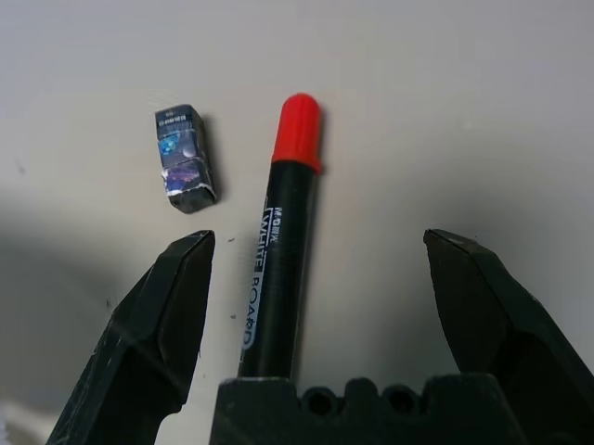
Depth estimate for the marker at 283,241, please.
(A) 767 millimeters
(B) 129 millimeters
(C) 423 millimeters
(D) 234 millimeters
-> (B)
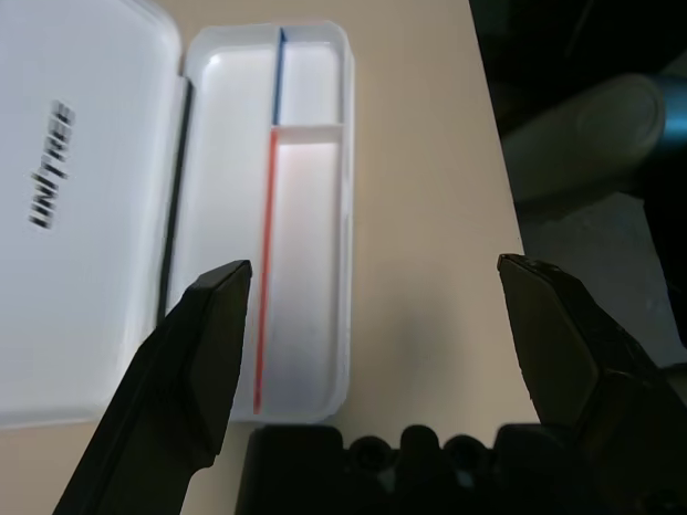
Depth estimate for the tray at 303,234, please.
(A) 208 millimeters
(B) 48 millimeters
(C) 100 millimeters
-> (A)
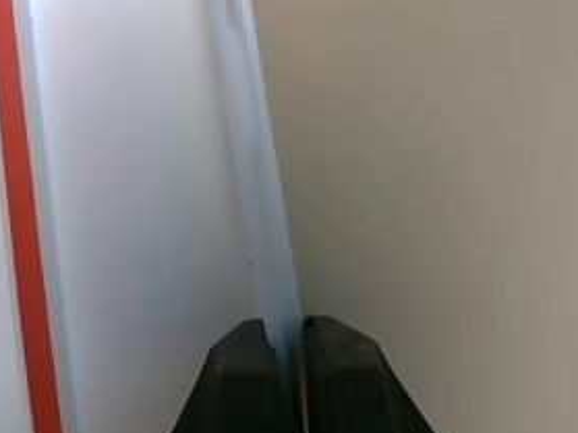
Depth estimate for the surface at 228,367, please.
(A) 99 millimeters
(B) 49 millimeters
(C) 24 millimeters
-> (A)
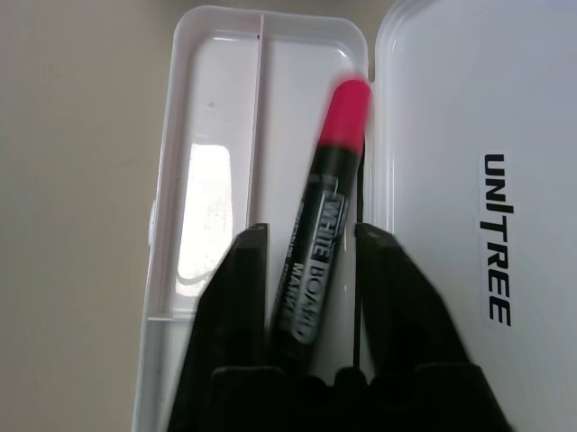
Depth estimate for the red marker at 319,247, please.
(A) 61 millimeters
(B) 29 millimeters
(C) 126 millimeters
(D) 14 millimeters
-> (C)
